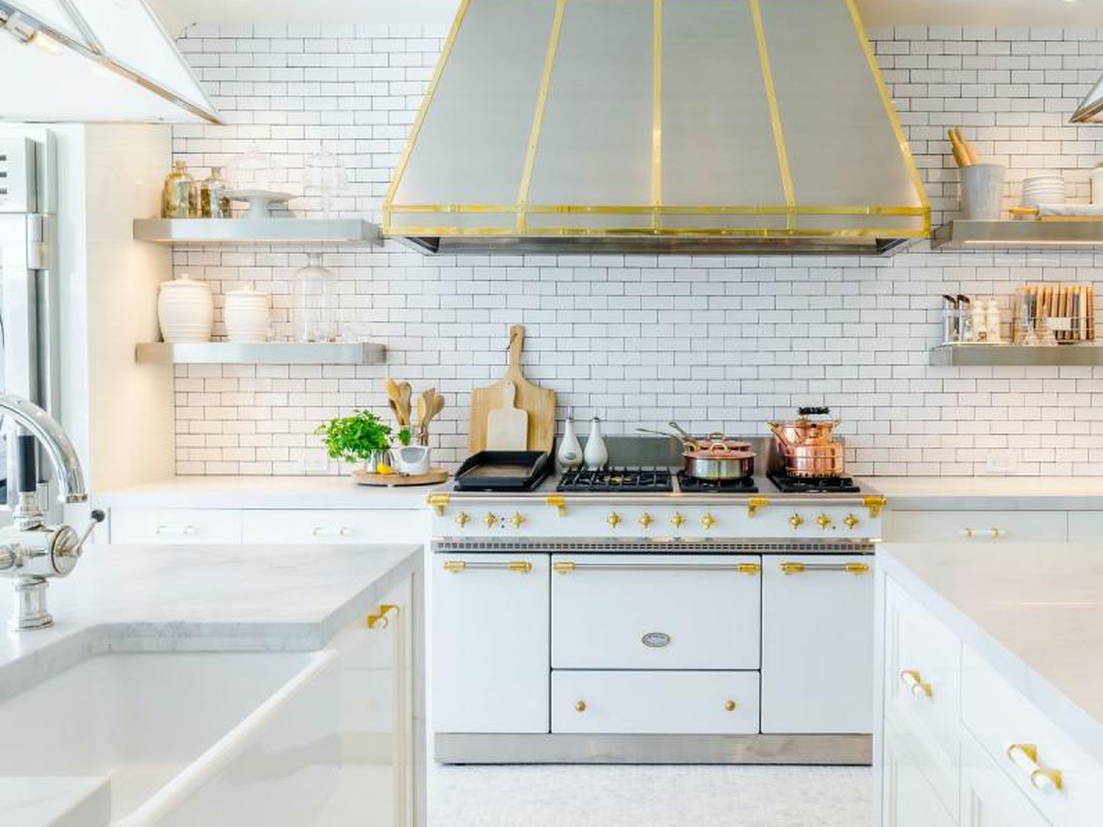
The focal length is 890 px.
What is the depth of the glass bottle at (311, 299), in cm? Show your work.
Opposite edges: (313, 255), (315, 342)
Actual size ≈ 36.9 cm
Size in the image = sqrt((315 - 313)^2 + (342 - 255)^2) = 87 px
Depth = focal length * actual size / size in the image = 890 * 36.9 / 87 = 377.5 cm
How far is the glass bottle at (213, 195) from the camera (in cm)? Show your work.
Opposite edges: (214, 167), (215, 218)
Actual size ≈ 21.3 cm
Size in the image = sqrt((215 - 214)^2 + (218 - 167)^2) = 51 px
Depth = focal length * actual size / size in the image = 890 * 21.3 / 51 = 371.7 cm
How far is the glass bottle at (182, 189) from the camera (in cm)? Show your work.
Opposite edges: (179, 159), (179, 218)
Actual size ≈ 24.2 cm
Size in the image = 218 - 159 = 59 px
Depth = focal length * actual size / size in the image = 890 * 24.2 / 59 = 365.1 cm
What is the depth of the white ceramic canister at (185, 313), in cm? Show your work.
Opposite edges: (184, 274), (184, 342)
Actual size ≈ 28.2 cm
Size in the image = 342 - 274 = 68 px
Depth = focal length * actual size / size in the image = 890 * 28.2 / 68 = 369.1 cm
